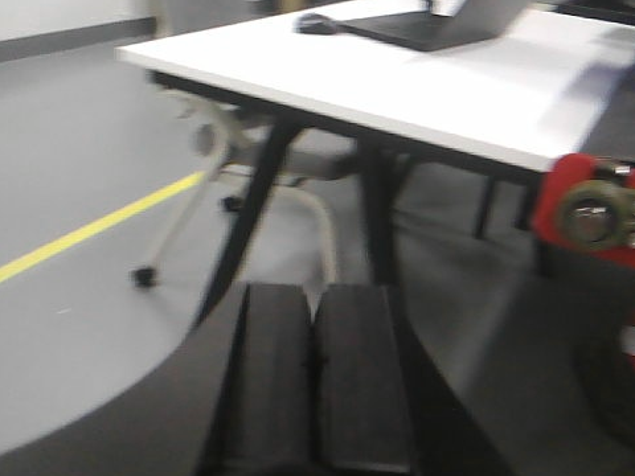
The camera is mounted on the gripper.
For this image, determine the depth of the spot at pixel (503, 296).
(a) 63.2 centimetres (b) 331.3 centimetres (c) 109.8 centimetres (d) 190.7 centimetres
d
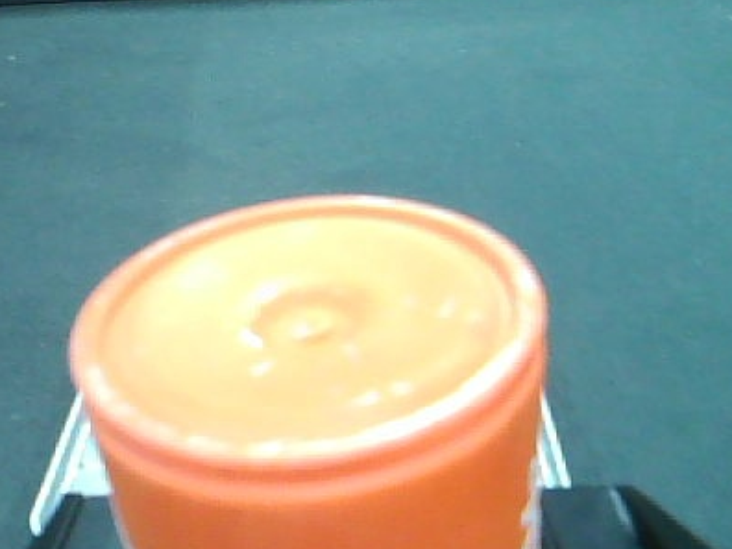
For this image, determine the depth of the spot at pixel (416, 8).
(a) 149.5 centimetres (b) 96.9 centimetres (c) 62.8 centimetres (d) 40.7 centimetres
b
